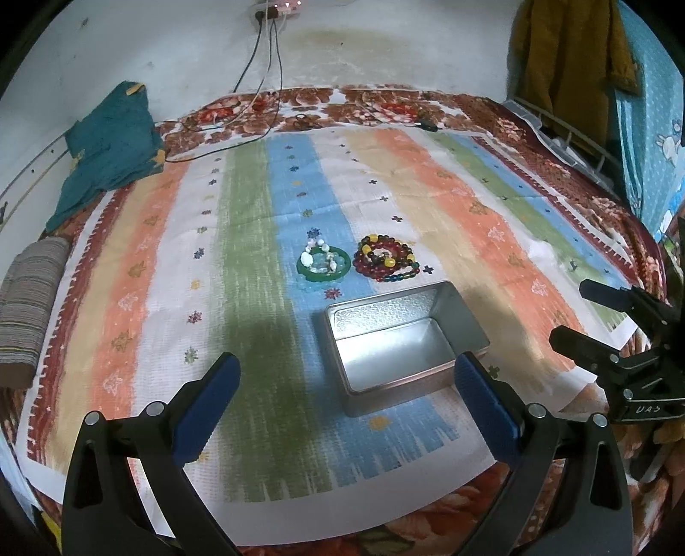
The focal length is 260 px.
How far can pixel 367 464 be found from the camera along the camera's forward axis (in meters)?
0.193

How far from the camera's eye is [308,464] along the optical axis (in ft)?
0.639

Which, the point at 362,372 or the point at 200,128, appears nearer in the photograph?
the point at 362,372

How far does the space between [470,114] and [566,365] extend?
1.075 metres

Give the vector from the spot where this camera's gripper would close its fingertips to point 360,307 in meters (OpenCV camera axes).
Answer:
(0.014, -0.010, 0.131)

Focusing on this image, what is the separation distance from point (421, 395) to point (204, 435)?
0.224 metres

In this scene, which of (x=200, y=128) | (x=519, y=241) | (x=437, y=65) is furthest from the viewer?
(x=437, y=65)

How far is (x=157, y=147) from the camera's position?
2.000ft

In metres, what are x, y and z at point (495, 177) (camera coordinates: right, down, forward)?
(0.412, -0.291, 0.607)

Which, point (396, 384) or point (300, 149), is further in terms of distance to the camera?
point (300, 149)

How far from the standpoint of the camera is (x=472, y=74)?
0.867 meters

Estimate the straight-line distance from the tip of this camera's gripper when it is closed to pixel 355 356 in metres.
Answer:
0.159

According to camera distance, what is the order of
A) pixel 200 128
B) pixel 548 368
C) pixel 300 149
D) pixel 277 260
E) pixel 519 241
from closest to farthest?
pixel 548 368 → pixel 277 260 → pixel 519 241 → pixel 300 149 → pixel 200 128

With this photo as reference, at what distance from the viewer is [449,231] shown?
42.8 centimetres

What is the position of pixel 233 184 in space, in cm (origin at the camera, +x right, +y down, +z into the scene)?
(-24.5, -21.1, 50.1)

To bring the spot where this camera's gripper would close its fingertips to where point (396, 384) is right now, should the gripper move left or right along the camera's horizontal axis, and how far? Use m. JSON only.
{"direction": "right", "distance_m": 0.040}

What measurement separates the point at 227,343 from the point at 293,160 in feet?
1.520

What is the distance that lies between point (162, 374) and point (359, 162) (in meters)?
0.566

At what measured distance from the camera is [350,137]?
2.214ft

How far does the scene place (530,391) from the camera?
228mm

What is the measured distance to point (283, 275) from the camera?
0.354 metres

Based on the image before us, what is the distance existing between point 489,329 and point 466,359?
24.5 centimetres

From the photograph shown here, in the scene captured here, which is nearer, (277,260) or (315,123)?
(277,260)

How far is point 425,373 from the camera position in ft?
0.664

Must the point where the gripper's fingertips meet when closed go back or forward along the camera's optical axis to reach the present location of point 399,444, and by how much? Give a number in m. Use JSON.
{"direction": "forward", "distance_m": 0.076}

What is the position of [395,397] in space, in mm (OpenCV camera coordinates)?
(44, 104, 219)

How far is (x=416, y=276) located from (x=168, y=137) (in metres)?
0.931
